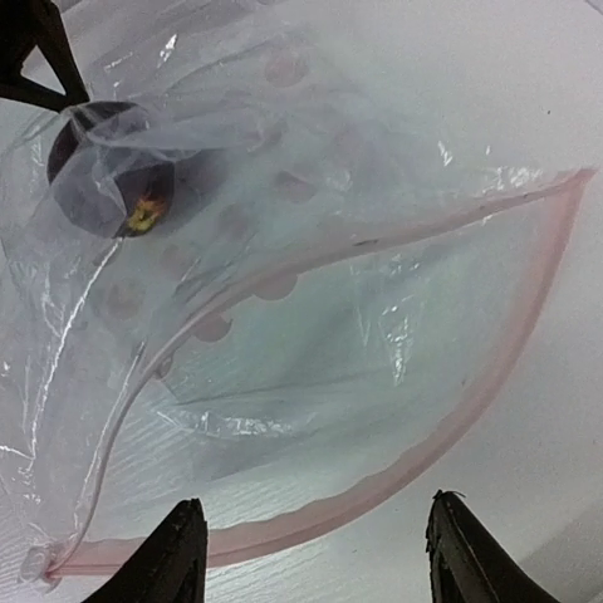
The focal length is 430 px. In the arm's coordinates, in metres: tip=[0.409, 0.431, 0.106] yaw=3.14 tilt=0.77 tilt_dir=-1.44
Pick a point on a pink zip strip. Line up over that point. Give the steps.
Pink zip strip: at (478, 390)
Spot straight below the gripper: (344, 477)
Gap right in the image ~ 0.067 m
Gap up in the image ~ 0.039 m
Image right, in the arm's axes = (cos(yaw), sin(yaw)) = (cos(3.14), sin(3.14)) = (-1.000, 0.002)
Image up, in the arm's axes = (-sin(yaw), cos(yaw)) = (-0.002, -1.000)
Move = gap right * image right + gap up * image up = 0.067 * (-1.000, 0.002) + 0.039 * (-0.002, -1.000) = (-0.067, -0.039) m
Goal = tip + move = (0.409, 0.431) + (-0.067, -0.039) = (0.342, 0.392) m
Distance to move = sqrt((-0.067)**2 + (-0.039)**2) = 0.078 m
Lined up to begin with (within 0.02 m)? 0.078 >= 0.02, so no
